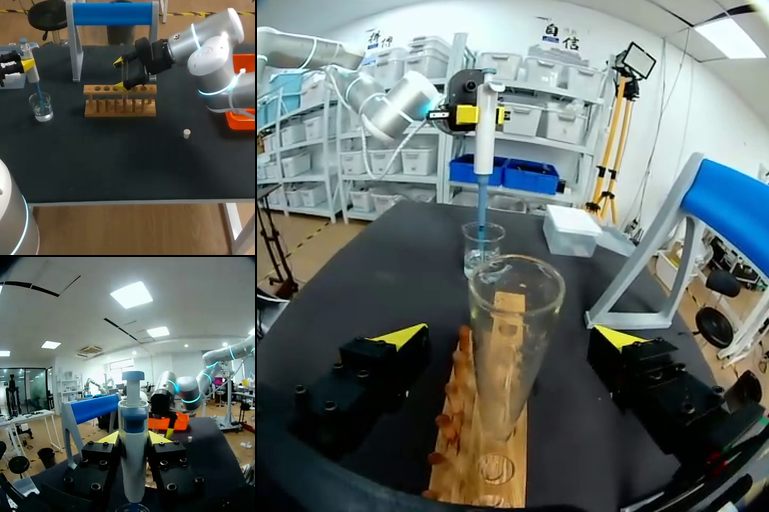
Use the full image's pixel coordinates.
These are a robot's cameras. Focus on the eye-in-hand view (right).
Query: Is the pale tip box at pixel column 573, row 230 more than 0.7 m from where the picture was taken? (Y/N)
Result: N
Query: At what distance from the camera does point column 424, row 195 appear?
Result: Roughly 1.91 m
Query: What's the z-distance of point column 702, row 270 from the camera?
Result: Roughly 2.13 m
